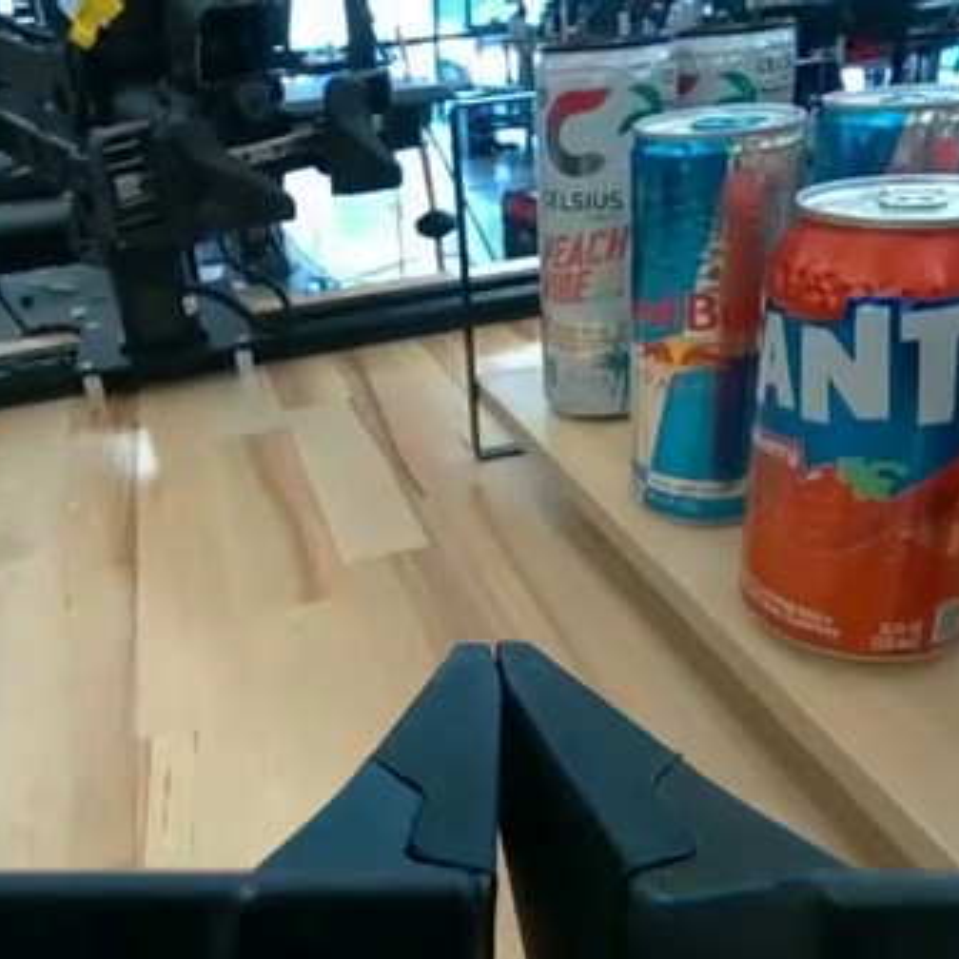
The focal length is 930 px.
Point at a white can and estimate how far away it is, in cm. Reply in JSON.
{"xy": [603, 81], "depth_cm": 35.0}
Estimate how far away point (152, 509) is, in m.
0.493
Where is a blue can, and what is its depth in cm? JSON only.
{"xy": [717, 155], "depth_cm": 27.3}
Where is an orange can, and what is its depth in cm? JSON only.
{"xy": [914, 266], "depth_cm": 20.6}
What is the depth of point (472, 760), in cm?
7.4
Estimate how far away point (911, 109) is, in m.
0.289
